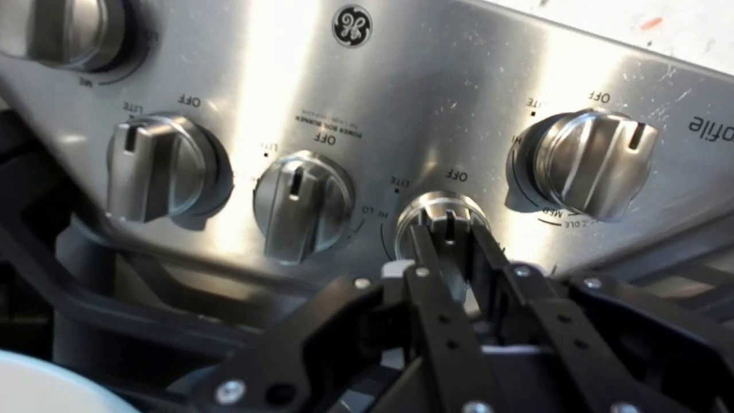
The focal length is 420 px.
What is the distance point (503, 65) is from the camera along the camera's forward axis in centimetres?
17.9

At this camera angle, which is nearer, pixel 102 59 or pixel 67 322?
pixel 102 59

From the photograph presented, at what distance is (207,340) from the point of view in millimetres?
185

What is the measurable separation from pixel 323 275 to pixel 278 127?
3.00 inches

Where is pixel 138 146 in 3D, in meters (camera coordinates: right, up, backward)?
(-0.084, 0.022, -0.153)

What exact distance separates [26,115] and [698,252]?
1.079 feet

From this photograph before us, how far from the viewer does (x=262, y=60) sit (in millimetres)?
181

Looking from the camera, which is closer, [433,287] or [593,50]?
[433,287]

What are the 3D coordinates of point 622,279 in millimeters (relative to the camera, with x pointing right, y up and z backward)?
(132, -38, -220)

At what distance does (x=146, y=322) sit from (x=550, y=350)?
16.8 centimetres

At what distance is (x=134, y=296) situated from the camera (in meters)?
0.26

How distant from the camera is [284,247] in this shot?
6.44 inches

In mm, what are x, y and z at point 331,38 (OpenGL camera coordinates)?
(-17, 71, -178)

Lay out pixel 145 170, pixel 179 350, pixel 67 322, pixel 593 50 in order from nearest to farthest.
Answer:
pixel 145 170 → pixel 593 50 → pixel 67 322 → pixel 179 350

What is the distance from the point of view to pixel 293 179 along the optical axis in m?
0.15

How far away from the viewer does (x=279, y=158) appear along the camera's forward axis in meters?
0.17

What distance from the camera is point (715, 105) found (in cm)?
18.0

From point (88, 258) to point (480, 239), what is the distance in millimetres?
227

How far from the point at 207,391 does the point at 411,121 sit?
138 mm

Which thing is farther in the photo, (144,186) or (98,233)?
(98,233)

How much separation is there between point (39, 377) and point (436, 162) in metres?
0.20

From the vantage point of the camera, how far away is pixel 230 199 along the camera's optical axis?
20.0 centimetres

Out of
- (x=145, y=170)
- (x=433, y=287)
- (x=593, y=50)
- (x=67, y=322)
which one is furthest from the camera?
(x=67, y=322)
